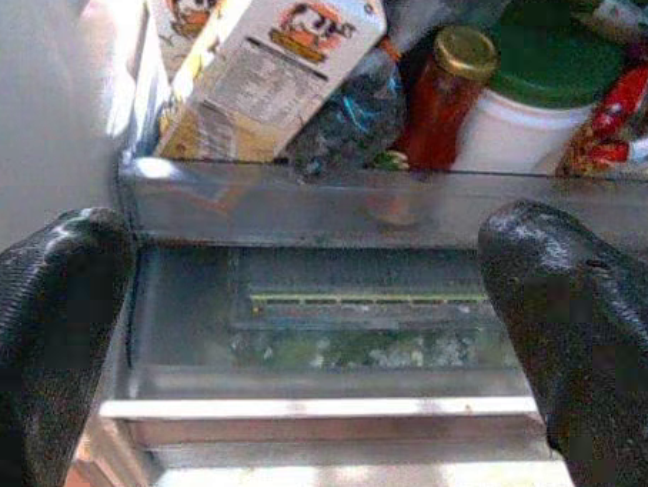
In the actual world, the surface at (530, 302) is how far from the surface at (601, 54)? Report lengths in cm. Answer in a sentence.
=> The distance of the surface at (530, 302) from the surface at (601, 54) is about 33.8 centimeters.
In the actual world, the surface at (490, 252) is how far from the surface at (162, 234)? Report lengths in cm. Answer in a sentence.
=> The distance of the surface at (490, 252) from the surface at (162, 234) is about 34.8 centimeters.
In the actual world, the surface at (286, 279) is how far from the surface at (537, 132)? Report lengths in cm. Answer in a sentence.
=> The distance of the surface at (286, 279) from the surface at (537, 132) is about 21.0 centimeters.
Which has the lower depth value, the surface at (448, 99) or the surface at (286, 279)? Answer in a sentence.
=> Between the surface at (448, 99) and the surface at (286, 279), the one more in the foreground is the surface at (448, 99).
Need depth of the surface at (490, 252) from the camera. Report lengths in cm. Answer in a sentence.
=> From where the picture was taken, the surface at (490, 252) is about 10.2 centimeters away.
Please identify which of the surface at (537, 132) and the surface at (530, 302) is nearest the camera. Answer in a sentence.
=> Between the surface at (537, 132) and the surface at (530, 302), the one more in the foreground is the surface at (530, 302).
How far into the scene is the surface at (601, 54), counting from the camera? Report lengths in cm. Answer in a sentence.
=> Seen from the camera, the surface at (601, 54) lies at a depth of 36.7 centimeters.
